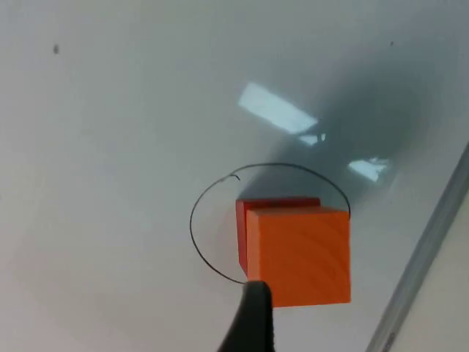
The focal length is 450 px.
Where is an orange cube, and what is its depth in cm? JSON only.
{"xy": [298, 246], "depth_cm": 23.9}
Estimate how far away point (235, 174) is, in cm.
33.6
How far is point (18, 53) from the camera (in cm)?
32.3
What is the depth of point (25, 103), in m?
0.325
